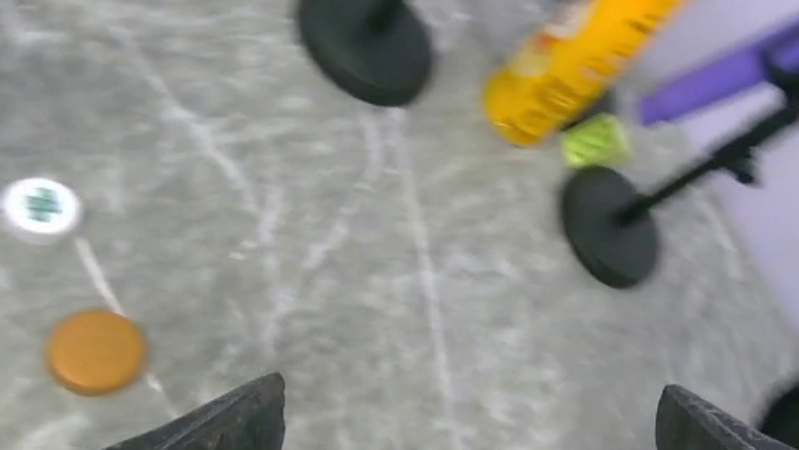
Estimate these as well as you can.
From the camera's perspective, if the gripper moves sideways to knock the orange cap at pixel (96,351) aside, is the gripper side closest to the orange cap at pixel (96,351) its left or right?
Left.
With pixel rows counted downward from the top edge, which has the smaller row number, the orange cap at pixel (96,351) or the white cap at pixel (40,205)?
The white cap.
If I poke the orange cap at pixel (96,351) on its right side, will it slide toward the centre of the photo?
No.
Treated as a south-up map, would the white cap at pixel (40,205) lie to the south of the orange cap at pixel (96,351)?
Yes.
Would the white cap at pixel (40,205) be cut away before the middle if you cropped the photo bit by bit from its right side?
No.
